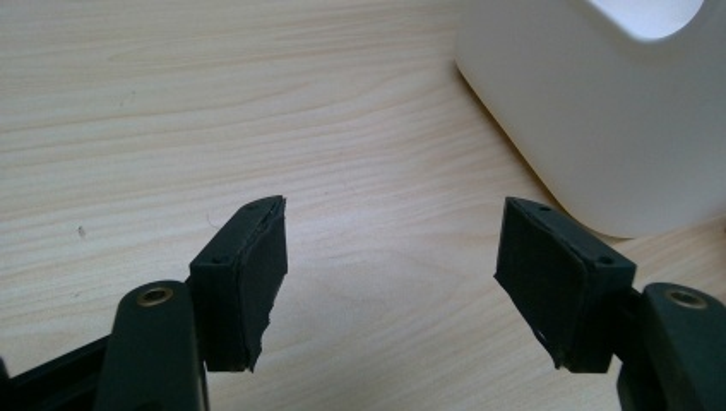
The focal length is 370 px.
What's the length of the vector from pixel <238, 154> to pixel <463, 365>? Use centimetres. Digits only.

14.3

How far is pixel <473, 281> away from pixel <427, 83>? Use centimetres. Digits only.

13.5

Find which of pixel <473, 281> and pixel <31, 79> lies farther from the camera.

pixel <31, 79>

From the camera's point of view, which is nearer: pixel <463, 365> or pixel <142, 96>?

pixel <463, 365>

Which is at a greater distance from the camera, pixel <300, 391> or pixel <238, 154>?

pixel <238, 154>

